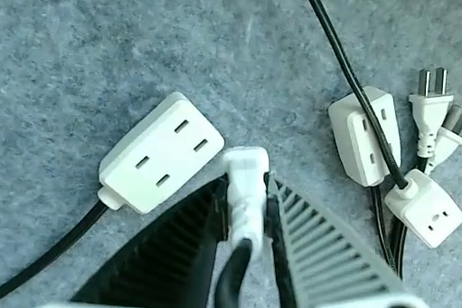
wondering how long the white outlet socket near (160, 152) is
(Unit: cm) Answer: 5.9 centimeters
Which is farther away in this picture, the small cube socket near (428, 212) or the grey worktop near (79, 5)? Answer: the small cube socket
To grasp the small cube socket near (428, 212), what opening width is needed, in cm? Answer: 3.0 centimeters
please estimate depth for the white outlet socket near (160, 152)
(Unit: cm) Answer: 17.9 centimeters
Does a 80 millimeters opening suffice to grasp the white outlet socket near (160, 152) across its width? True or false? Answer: true
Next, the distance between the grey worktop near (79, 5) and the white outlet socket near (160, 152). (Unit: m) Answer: 0.067 meters
